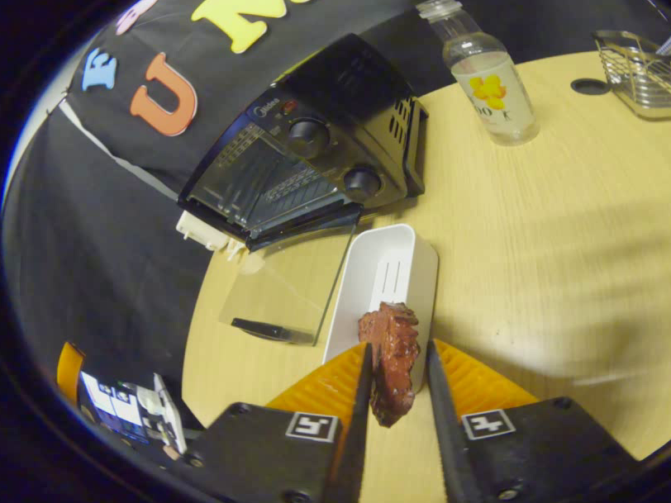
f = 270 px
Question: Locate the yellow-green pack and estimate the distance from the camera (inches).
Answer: yellow-green pack not found

Question: Find a white tray and give the pixel.
Answer: [391, 266]

